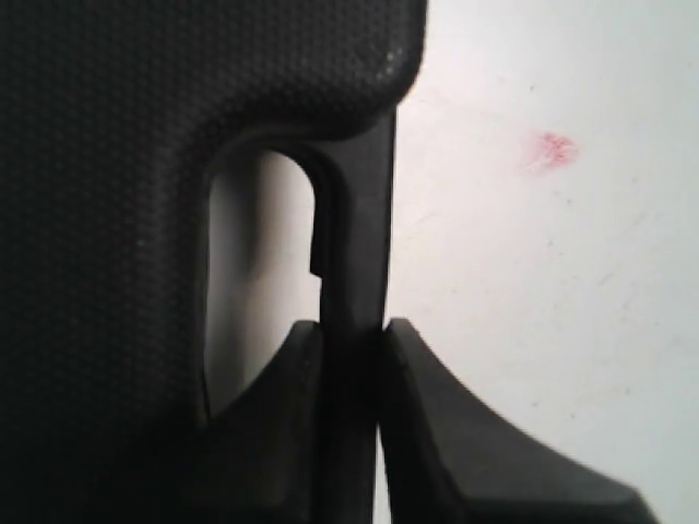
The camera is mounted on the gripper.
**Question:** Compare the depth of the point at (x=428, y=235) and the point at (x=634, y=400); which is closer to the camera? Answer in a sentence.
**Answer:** That would be the point at (x=428, y=235).

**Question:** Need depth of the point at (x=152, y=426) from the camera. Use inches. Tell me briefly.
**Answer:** 3.2 in or so.

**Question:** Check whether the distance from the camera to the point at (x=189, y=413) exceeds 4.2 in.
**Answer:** No.

